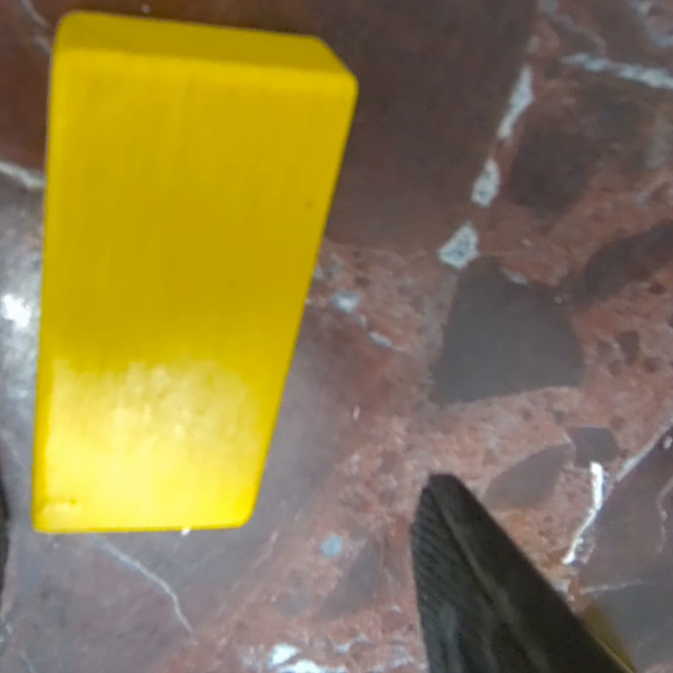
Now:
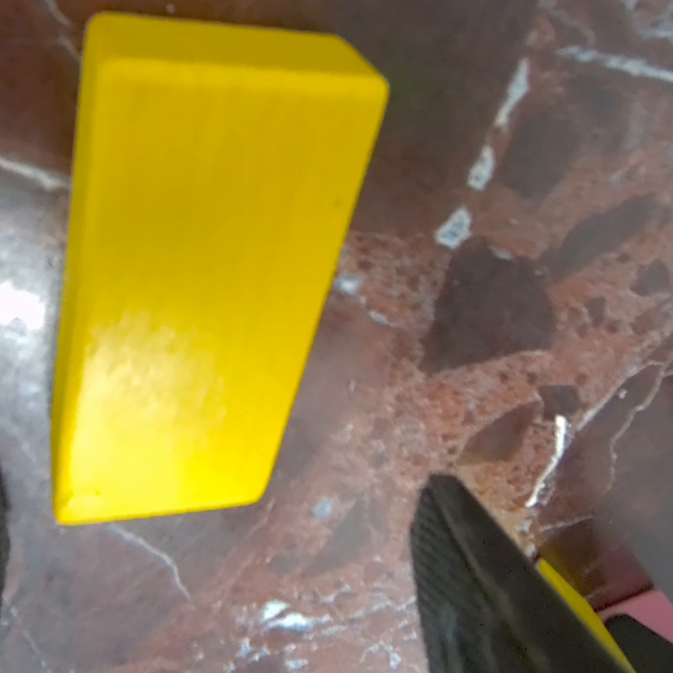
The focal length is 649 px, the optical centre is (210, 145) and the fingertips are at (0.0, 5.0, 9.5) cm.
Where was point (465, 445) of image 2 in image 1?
[488, 488]
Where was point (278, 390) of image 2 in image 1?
[258, 402]
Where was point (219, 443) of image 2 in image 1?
[199, 456]
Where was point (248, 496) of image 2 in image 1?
[236, 517]
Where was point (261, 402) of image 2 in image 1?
[240, 413]
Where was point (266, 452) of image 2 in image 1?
[251, 469]
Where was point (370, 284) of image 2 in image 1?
[370, 303]
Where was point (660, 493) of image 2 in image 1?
out of view
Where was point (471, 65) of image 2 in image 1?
[467, 73]
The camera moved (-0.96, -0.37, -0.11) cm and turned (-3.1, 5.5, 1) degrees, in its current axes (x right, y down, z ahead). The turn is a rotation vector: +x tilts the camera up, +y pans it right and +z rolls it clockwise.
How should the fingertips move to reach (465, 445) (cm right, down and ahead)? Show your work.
Same point in image 1: (488, 488)
Lens distortion: small
Without the rotation = (488, 488) rotated by (3.1, -5.5, -1) degrees = (416, 429)
Disparity in x = 416 - 465 = -49 px
Pixels from centre = 416 - 210 = 206 px
Depth = (focal length × move right - pixels from centre × move ahead) / disparity = (649 × (-0.96) - 206 × (-0.11)) / (-49) = (-623.04 - (-22.66)) / (-49) = -600.38 / (-49) = 12.3 cm
Right of the camera ≈ 4.8 cm
Down from the camera ≈ 5.3 cm
Offset = (right, down, depth) - fingertips = (4.8, 5.3, 12.3) - (0.0, 5.0, 9.5) = (4.8, 0.3, 2.8) cm
Between the fingers? no
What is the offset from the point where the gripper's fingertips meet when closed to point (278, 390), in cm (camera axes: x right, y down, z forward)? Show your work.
Same point in image 1: (258, 402)
Lens distortion: small
Without the rotation = (258, 402) rotated by (3.1, -5.5, -1) degrees = (199, 361)
Disparity in x = 199 - 278 = -79 px
Pixels from centre = 199 - 210 = -11 px
Depth = (focal length × move right - pixels from centre × move ahead) / disparity = (649 × (-0.96) - (-11) × (-0.11)) / (-79) = (-623.04 - 1.21) / (-79) = -624.25 / (-79) = 7.9 cm
Right of the camera ≈ 0.8 cm
Down from the camera ≈ 2.8 cm
Offset = (right, down, depth) - fingertips = (0.8, 2.8, 7.9) - (0.0, 5.0, 9.5) = (0.8, -2.2, -1.6) cm
Between the fingers? no
